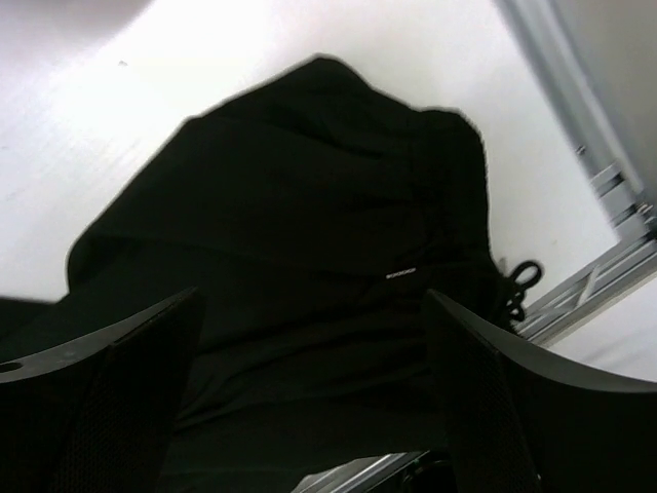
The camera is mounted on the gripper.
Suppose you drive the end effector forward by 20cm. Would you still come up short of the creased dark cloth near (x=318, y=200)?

No.

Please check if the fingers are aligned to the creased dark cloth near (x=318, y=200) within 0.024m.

No.

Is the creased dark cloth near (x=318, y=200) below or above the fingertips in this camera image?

Above.

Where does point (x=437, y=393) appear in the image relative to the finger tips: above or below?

Below.

